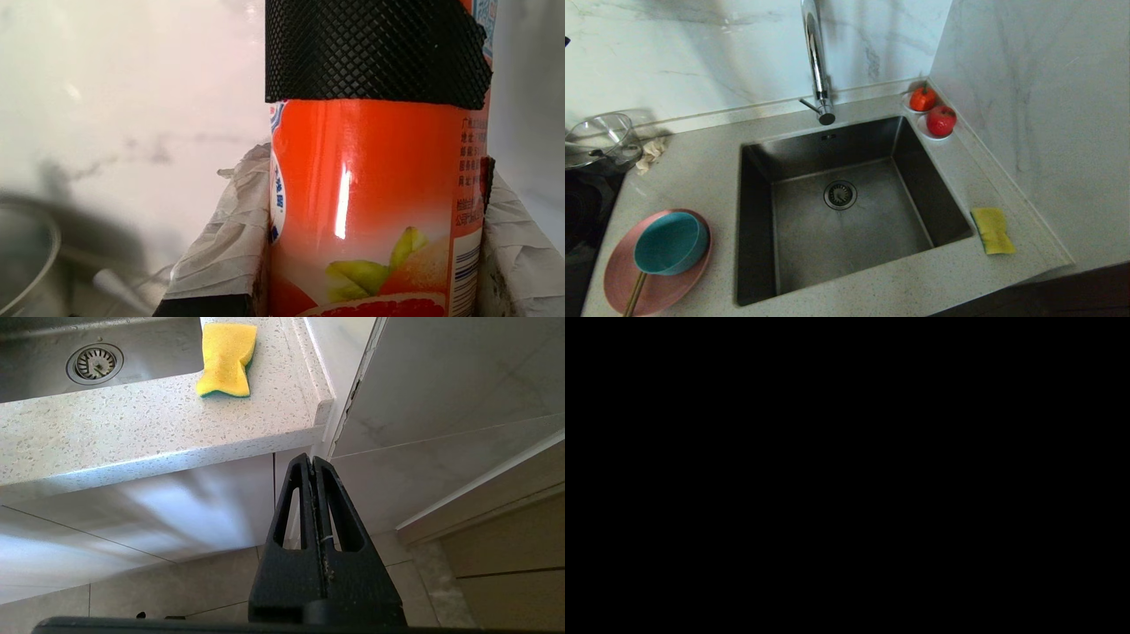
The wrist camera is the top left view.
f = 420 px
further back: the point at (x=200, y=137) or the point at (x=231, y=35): the point at (x=200, y=137)
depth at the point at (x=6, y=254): 52.5 centimetres
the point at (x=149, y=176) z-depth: 50.2 centimetres
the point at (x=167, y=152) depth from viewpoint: 47.6 centimetres
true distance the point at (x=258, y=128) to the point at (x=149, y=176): 16.5 centimetres
